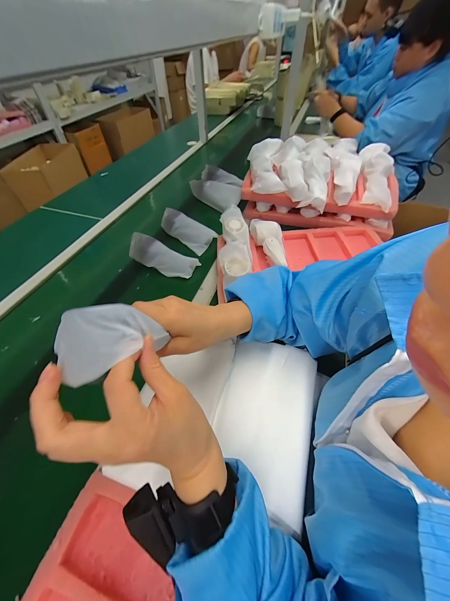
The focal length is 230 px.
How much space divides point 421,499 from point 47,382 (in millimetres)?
243

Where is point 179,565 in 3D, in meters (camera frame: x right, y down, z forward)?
(-0.037, 0.210, 0.180)

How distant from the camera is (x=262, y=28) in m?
0.50

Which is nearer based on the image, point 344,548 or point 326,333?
point 344,548

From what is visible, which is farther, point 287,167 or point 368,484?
point 287,167

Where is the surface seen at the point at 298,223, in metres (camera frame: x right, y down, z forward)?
(0.222, -0.233, 0.704)

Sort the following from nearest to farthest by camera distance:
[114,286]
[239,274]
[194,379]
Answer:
[194,379] → [239,274] → [114,286]

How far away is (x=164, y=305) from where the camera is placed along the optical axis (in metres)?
0.26

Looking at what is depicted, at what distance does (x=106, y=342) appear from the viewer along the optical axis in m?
0.17

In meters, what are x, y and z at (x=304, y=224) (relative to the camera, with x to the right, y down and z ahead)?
(0.237, -0.230, 0.700)

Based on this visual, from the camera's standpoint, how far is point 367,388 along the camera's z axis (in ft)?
0.68

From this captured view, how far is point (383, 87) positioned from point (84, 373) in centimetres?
164.2

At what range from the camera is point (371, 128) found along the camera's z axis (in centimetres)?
98.4

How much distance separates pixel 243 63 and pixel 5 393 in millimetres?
2657

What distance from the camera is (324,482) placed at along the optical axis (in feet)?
0.85

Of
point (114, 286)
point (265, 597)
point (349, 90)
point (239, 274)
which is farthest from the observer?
point (349, 90)

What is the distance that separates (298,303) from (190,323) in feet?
0.57

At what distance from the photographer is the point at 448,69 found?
909 millimetres

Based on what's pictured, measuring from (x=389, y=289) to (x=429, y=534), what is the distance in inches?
6.27

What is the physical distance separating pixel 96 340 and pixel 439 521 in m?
0.23

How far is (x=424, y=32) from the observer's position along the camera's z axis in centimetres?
84.4

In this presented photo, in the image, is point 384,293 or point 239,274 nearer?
point 384,293

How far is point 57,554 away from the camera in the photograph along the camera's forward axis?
0.25m
